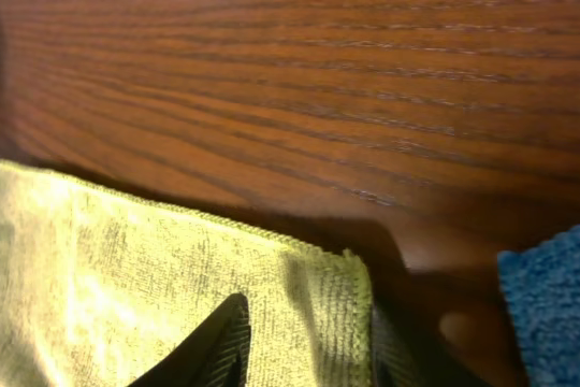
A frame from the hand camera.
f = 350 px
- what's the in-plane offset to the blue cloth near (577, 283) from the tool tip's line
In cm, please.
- 5.5 cm to the right and 2.5 cm up.
